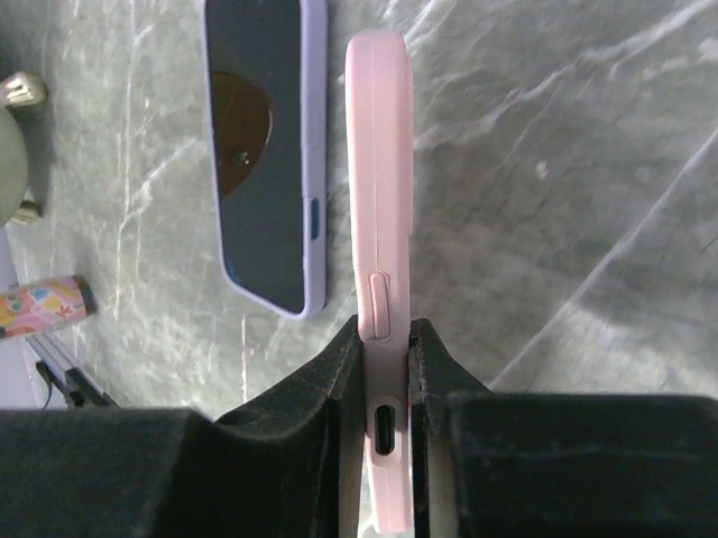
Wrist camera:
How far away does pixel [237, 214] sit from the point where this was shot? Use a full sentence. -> The photo places pixel [237, 214] at a depth of 25.6 cm.
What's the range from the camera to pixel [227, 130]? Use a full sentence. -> The distance between the camera and pixel [227, 130] comes out to 24.4 cm.
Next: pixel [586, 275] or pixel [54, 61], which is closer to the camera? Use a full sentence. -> Depth-wise, of pixel [586, 275] and pixel [54, 61], the nearer is pixel [586, 275].
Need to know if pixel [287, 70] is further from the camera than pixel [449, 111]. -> Yes.
